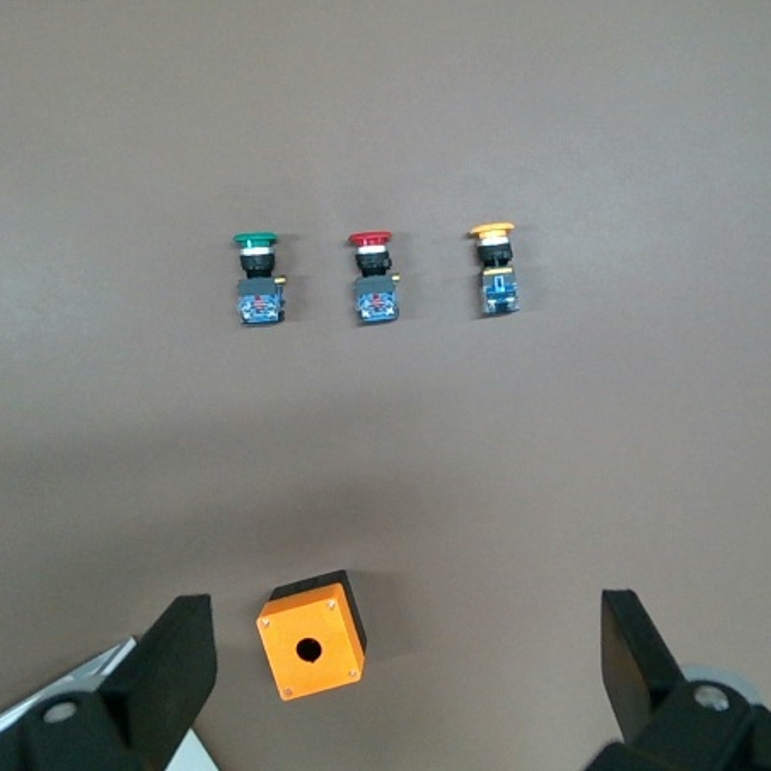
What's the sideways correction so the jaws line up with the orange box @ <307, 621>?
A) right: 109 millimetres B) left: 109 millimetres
B)
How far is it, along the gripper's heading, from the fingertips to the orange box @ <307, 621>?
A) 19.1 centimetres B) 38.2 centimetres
B)
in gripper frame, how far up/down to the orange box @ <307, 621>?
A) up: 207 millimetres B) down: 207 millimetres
B)
